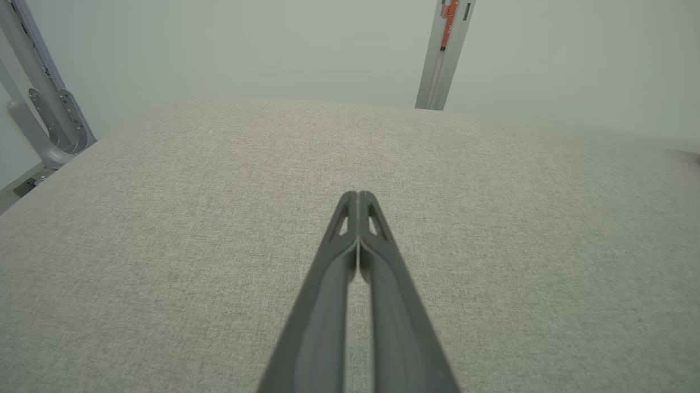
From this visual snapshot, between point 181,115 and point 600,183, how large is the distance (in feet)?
1.713

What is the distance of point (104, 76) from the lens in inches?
27.72

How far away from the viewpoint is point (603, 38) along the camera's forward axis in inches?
23.62

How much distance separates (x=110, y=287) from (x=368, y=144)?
260mm

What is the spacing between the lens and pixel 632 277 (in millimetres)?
205

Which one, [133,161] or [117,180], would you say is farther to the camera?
[133,161]

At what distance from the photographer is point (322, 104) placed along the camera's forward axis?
16.80 inches

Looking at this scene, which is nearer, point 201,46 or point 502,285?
point 502,285

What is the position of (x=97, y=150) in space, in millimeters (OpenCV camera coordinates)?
(-294, -53, 310)

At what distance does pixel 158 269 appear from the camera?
19.0 centimetres

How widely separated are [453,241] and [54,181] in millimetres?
387

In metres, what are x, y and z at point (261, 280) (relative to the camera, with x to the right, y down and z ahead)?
(-0.059, 0.057, 0.188)

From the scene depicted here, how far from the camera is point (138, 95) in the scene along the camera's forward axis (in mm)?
737

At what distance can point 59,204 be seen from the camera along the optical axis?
0.772 ft

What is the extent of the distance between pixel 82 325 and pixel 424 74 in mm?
749

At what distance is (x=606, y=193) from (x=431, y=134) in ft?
0.639

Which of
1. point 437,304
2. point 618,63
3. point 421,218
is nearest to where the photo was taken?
point 437,304

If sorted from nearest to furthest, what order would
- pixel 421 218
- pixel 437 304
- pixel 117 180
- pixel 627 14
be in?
pixel 437 304, pixel 421 218, pixel 117 180, pixel 627 14

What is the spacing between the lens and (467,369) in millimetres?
160

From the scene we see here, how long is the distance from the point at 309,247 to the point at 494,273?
138 mm

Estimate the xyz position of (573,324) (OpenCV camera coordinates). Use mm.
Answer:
(148, 85, 179)

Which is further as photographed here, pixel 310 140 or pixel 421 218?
pixel 310 140

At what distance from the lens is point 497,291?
0.631ft
